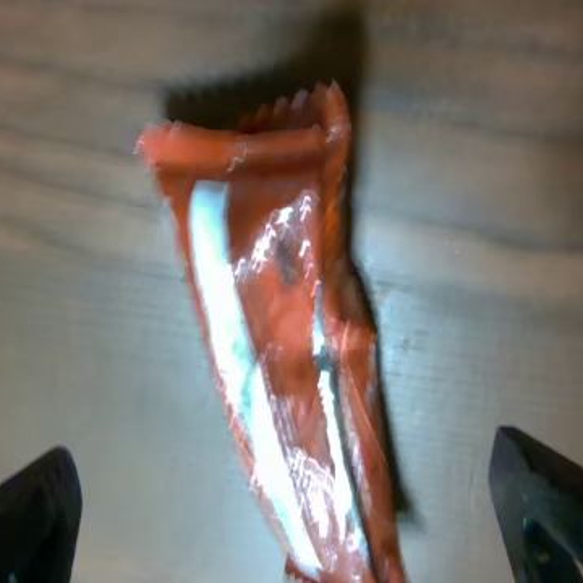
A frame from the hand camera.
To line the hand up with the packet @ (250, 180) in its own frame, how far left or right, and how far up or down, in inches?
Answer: 0.2 inches left, 1.8 inches up.
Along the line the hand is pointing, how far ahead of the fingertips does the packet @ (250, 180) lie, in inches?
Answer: About 1.6 inches.
